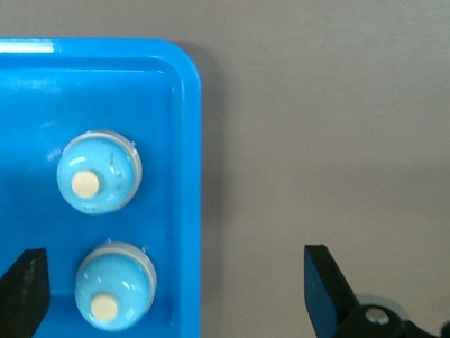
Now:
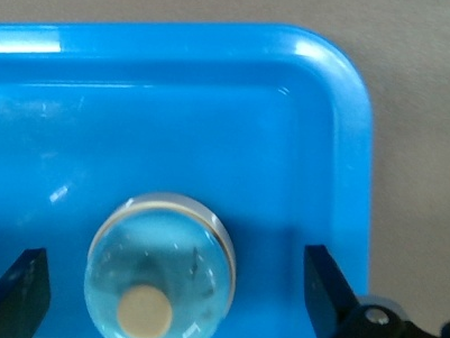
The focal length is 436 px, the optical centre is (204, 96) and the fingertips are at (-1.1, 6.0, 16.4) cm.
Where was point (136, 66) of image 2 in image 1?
[84, 60]
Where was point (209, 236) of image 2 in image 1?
[122, 149]
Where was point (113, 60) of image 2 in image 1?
[70, 58]
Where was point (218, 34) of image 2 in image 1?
[123, 44]
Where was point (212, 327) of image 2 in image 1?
[123, 196]
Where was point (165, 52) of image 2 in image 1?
[96, 53]
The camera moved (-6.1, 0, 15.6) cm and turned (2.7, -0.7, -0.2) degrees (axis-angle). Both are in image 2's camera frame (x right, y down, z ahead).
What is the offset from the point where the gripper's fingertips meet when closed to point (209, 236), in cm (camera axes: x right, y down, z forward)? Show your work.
Match in image 1: (122, 149)
Lens distortion: small
Without the rotation = (122, 149) rotated by (-2.7, 0.7, 0.2) degrees = (127, 170)
Parallax in x = 127 - 209 = -82 px
Pixels from centre = 127 - 204 = -77 px
Depth = (focal length · move right - pixels from centre · move ahead) / parallax = (436 · (-6.1) - (-77) · 15.6) / (-82) = (-2659.6 - (-1201.2)) / (-82) = -1458.4 / (-82) = 17.8 cm
Right of the camera = (x - centre x) · depth / focal length = (209 - 204) · 17.8 / 436 = 0.2 cm
Down from the camera = (y - centre y) · depth / focal length = (236 - 96) · 17.8 / 436 = 5.7 cm
Offset = (right, down, depth) - fingertips = (0.2, 5.7, 17.8) - (-1.1, 6.0, 16.4) = (1.3, -0.3, 1.4) cm
Between the fingers? maybe
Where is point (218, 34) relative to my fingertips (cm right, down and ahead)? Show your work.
Match in image 1: (123, 44)
Lens distortion: small
Without the rotation = (123, 44) rotated by (-2.7, 0.7, 0.2) degrees = (129, 65)
Parallax in x = 129 - 218 = -89 px
Pixels from centre = 129 - 204 = -75 px
Depth = (focal length · move right - pixels from centre · move ahead) / parallax = (436 · (-6.1) - (-75) · 15.6) / (-89) = (-2659.6 - (-1170)) / (-89) = -1489.6 / (-89) = 16.7 cm
Right of the camera = (x - centre x) · depth / focal length = (218 - 204) · 16.7 / 436 = 0.5 cm
Down from the camera = (y - centre y) · depth / focal length = (34 - 96) · 16.7 / 436 = -2.4 cm
Offset = (right, down, depth) - fingertips = (0.5, -2.4, 16.7) - (-1.1, 6.0, 16.4) = (1.6, -8.4, 0.3) cm
Between the fingers? no
